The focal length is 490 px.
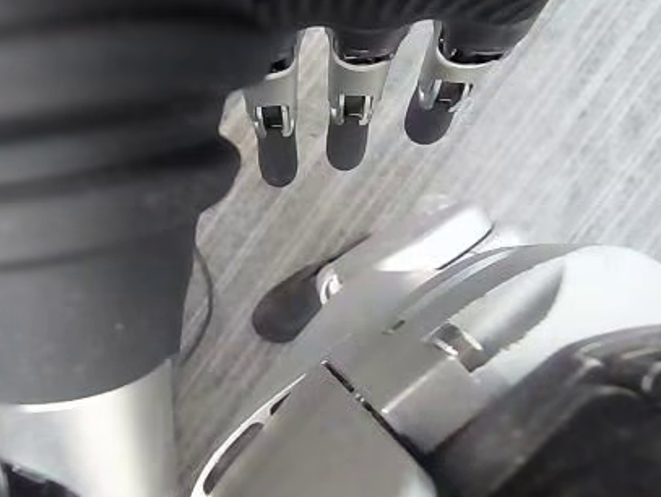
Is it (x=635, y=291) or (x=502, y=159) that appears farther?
(x=502, y=159)

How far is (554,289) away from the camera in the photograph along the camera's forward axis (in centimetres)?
12.4

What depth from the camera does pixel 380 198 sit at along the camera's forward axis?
613mm

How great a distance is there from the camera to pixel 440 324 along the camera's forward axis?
4.93 inches

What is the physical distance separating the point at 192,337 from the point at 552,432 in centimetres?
53.9

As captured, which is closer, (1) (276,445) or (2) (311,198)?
(1) (276,445)

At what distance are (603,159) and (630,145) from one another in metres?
0.035

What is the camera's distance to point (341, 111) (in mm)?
192

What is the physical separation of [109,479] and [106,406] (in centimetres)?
1.2

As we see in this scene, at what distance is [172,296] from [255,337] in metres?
0.544

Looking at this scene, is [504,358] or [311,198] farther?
[311,198]

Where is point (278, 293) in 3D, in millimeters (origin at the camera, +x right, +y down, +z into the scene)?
(-62, 53, 580)

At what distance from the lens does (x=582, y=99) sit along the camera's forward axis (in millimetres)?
632

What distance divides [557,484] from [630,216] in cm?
62.0

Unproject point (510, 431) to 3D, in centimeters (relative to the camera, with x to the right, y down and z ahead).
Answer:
(3.6, 3.7, 10.3)

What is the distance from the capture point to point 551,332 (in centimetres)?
12.0

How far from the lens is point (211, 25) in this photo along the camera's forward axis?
0.055 meters

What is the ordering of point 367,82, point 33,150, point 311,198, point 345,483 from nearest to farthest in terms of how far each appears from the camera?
point 33,150
point 345,483
point 367,82
point 311,198

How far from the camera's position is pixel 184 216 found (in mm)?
60

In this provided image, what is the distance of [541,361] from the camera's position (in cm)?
11.6

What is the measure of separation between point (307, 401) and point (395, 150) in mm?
520

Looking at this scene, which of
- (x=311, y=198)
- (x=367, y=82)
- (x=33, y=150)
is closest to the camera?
(x=33, y=150)

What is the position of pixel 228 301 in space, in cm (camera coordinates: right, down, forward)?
(-12.7, 6.5, 59.4)
